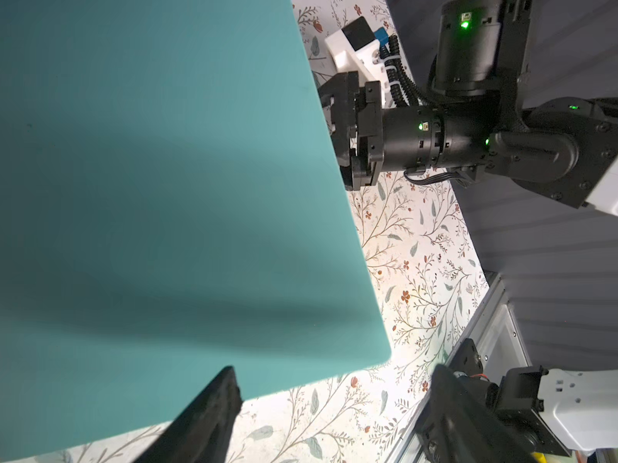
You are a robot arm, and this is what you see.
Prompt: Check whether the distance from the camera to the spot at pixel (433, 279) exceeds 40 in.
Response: Nope.

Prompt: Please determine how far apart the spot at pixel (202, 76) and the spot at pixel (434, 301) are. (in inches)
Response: 17.2

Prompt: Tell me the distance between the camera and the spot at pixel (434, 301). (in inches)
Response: 16.8

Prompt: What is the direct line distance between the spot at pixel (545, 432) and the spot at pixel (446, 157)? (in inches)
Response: 12.7

